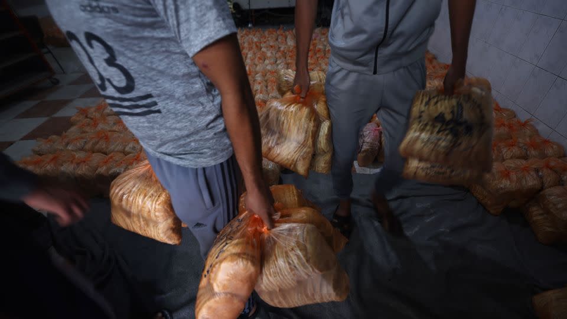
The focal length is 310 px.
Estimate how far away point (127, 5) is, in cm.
65.4
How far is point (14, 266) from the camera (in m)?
0.752
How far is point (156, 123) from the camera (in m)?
0.844
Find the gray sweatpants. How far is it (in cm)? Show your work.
Pixel: (360, 111)
Edge pixels: (347, 197), (381, 74)
Size in the image = sqrt((381 - 347)^2 + (197 - 74)^2) = 128 px
True size ≈ 55.9 cm
Distance from the camera = focal length * true size / size in the image = 310 * 55.9 / 128 = 135.4 cm
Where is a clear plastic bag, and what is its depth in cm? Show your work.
Pixel: (452, 126)
Edge pixels: (400, 151), (491, 108)
Size in the image = sqrt((491 - 400)^2 + (151 - 108)^2) = 101 px
True size ≈ 38.2 cm
Distance from the camera = focal length * true size / size in the image = 310 * 38.2 / 101 = 117.2 cm
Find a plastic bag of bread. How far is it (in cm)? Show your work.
Pixel: (299, 268)
Edge pixels: (262, 240), (342, 300)
Size in the image = sqrt((342 - 262)^2 + (300 - 240)^2) = 100 px
True size ≈ 30.8 cm
Distance from the camera = focal length * true size / size in the image = 310 * 30.8 / 100 = 95.5 cm
